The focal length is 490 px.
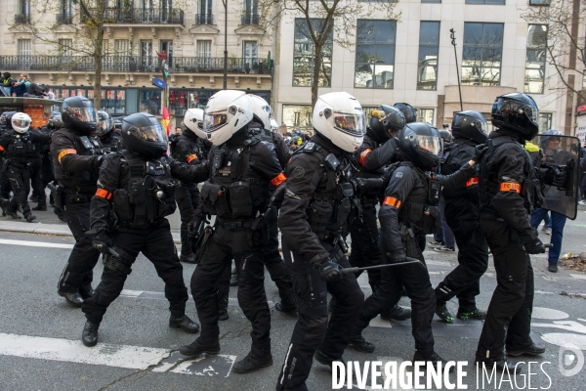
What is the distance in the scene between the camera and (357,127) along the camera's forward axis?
11.6 ft

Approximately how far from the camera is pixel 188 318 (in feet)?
14.9

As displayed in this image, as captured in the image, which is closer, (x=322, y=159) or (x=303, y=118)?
(x=322, y=159)

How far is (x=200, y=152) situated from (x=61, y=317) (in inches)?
113

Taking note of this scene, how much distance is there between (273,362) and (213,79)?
27748 millimetres

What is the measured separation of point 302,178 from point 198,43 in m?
29.4

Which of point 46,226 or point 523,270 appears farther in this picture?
point 46,226

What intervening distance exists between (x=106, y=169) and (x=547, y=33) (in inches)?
993

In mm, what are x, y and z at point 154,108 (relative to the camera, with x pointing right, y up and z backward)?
(-8654, 5413, -30625)

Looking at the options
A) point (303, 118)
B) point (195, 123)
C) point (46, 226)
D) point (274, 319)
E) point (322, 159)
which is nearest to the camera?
point (322, 159)

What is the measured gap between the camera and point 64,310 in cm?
486

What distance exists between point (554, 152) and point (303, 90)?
24455mm

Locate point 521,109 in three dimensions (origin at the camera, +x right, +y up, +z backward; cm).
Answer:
(183, 69, -392)

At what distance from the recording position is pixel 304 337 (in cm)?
326

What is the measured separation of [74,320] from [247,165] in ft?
7.75

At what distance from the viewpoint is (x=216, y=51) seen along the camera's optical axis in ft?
99.6

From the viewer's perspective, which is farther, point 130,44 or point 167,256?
point 130,44

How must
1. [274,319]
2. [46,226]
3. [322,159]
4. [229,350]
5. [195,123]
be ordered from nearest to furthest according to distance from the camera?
[322,159] < [229,350] < [274,319] < [195,123] < [46,226]

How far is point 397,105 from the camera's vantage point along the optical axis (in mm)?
6000

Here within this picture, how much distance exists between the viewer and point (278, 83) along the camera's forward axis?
1134 inches

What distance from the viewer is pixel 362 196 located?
503 centimetres

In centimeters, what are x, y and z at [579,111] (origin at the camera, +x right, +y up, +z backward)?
(1269, 370, -2166)

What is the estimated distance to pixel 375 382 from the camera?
3.61 metres
